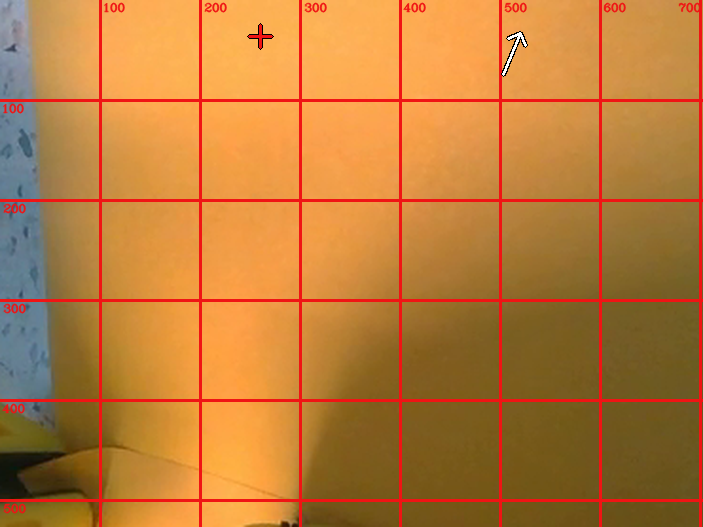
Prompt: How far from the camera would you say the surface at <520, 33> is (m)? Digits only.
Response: 0.073

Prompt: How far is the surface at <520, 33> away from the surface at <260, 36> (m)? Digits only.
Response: 0.032

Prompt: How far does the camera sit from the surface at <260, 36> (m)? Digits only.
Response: 0.090

